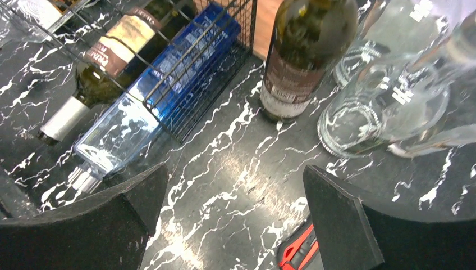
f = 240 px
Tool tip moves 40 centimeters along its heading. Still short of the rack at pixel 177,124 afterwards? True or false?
false
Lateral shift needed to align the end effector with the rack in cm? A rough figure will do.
left: 9 centimeters
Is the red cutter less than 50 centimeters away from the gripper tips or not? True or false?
true
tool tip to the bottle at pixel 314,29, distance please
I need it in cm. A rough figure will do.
13 centimeters
